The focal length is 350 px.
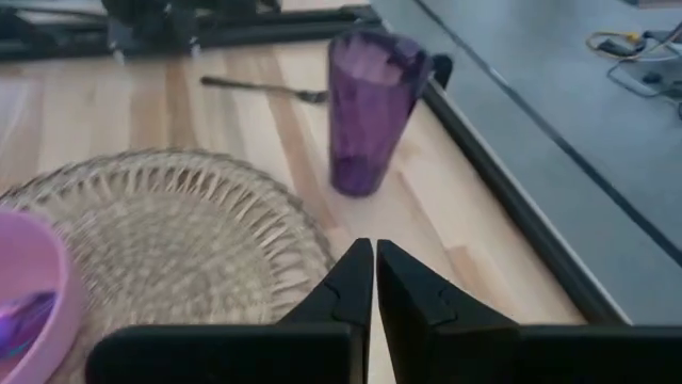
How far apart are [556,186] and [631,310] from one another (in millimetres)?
615

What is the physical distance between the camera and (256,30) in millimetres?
564

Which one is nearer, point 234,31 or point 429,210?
point 429,210

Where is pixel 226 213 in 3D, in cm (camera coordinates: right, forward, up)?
(-11.7, 34.8, -1.9)

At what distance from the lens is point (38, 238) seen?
25.4cm

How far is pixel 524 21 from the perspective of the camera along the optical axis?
2.804m

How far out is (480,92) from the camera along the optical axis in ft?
6.889

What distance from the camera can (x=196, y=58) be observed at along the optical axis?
1.713 ft

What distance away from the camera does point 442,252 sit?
34.9 centimetres

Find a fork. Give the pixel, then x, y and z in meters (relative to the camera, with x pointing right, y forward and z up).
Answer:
(261, 88), at (-0.115, 0.491, 0.153)

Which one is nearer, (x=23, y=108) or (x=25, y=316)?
(x=25, y=316)

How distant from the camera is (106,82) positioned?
464 millimetres

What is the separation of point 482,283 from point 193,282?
0.266 meters

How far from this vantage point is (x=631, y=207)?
1627 mm

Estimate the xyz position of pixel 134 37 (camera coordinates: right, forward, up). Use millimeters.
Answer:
(-301, 495, 228)

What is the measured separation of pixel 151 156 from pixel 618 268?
1.726 metres

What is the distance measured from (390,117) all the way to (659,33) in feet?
12.299

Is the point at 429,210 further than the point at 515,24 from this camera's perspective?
No
